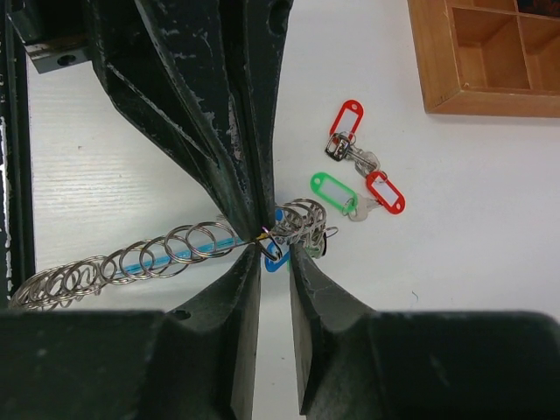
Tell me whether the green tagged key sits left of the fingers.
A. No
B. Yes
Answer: A
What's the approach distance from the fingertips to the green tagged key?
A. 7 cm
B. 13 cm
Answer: B
